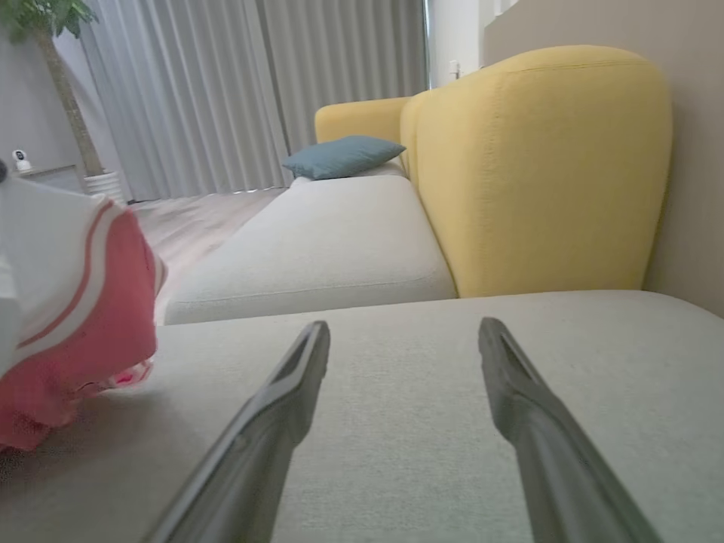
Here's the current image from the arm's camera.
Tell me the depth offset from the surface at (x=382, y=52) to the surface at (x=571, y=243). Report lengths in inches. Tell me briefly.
Looks like -114.2 inches.
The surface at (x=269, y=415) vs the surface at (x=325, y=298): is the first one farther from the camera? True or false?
False
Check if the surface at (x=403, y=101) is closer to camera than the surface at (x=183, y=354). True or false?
False
